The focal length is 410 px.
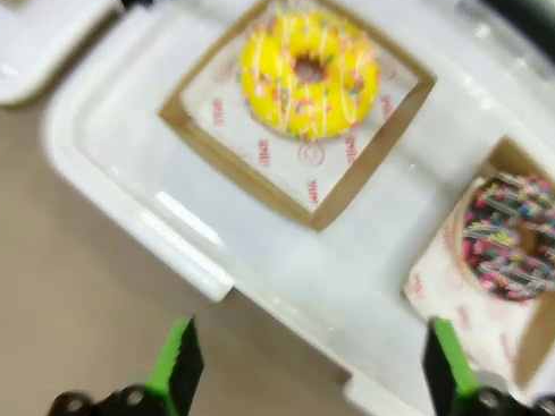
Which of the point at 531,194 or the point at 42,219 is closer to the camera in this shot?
the point at 531,194

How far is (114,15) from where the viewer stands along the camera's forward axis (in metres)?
0.292

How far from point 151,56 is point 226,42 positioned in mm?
57

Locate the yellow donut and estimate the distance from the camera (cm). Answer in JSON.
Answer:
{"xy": [310, 73], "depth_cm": 27.2}

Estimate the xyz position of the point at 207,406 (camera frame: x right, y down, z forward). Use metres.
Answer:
(-0.050, 0.138, 0.262)

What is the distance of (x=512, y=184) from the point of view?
25.1 centimetres

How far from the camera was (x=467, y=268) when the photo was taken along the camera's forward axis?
0.258 meters

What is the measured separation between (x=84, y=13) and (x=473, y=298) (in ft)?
1.210

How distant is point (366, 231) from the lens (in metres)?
0.275

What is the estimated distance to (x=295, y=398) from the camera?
266mm

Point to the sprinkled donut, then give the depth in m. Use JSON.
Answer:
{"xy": [518, 236], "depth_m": 0.246}

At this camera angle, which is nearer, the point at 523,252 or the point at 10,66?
the point at 523,252

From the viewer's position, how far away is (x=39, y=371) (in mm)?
257

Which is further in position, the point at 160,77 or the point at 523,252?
the point at 160,77

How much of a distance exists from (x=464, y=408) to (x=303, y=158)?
0.215 m

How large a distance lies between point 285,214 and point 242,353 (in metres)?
0.099

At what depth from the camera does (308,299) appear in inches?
10.49

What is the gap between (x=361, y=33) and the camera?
266mm

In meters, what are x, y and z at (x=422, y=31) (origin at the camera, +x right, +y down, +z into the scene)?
(0.116, -0.145, 0.299)
